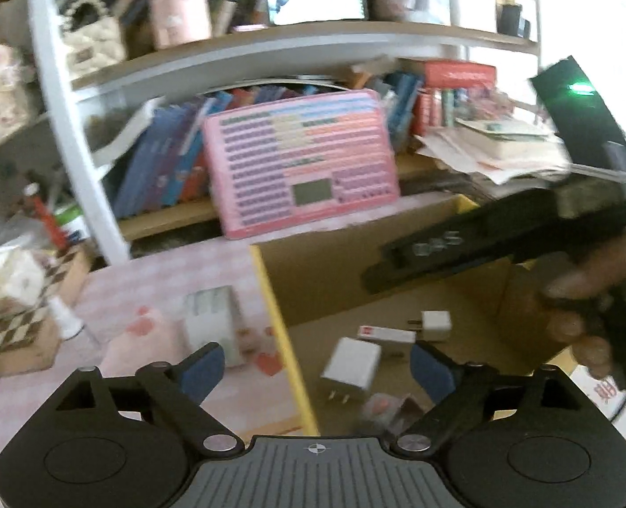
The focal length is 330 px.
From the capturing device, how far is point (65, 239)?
509mm

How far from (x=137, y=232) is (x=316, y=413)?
1.504 feet

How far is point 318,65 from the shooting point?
66.0 cm

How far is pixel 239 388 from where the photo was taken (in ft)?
1.00

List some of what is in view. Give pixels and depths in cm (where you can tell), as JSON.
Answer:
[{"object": "small white bottle", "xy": [64, 314], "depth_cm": 28.3}, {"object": "red-and-white packet", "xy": [385, 334], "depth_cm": 30.5}, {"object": "white-green carton", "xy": [213, 314], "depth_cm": 28.8}, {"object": "cardboard box", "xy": [281, 337], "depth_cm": 20.8}, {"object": "checkered box", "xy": [25, 337]}, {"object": "pink keyboard toy", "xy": [302, 160], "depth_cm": 54.4}]

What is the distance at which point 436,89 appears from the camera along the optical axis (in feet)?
2.06

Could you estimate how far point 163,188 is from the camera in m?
0.57

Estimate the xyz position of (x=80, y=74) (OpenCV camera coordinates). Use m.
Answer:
(-0.364, -0.286, 0.366)

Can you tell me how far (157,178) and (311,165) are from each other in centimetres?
28.8

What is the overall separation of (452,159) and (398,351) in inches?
14.60

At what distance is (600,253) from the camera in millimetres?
108

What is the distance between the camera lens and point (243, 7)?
445 millimetres

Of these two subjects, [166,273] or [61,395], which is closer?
[61,395]

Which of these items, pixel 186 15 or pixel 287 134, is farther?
pixel 287 134

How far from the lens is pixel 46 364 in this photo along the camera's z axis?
1.077ft

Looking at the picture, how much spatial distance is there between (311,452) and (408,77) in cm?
70.1

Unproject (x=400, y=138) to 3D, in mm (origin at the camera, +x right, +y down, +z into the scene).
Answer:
(182, -244, 649)

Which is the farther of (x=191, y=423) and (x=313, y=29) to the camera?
(x=313, y=29)
